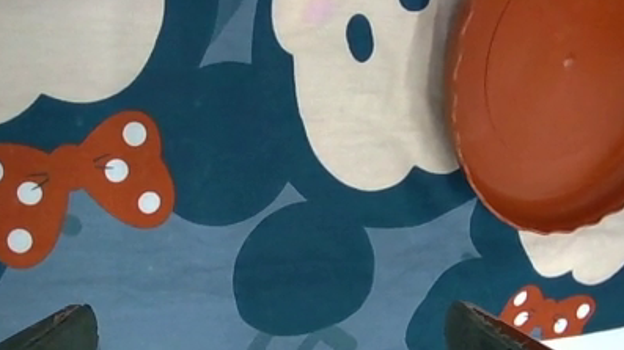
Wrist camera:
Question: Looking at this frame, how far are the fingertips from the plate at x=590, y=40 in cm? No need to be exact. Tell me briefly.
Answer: approx 26 cm

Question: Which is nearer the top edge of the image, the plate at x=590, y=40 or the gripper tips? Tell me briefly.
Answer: The plate at x=590, y=40 is closer to the top edge than the gripper tips.

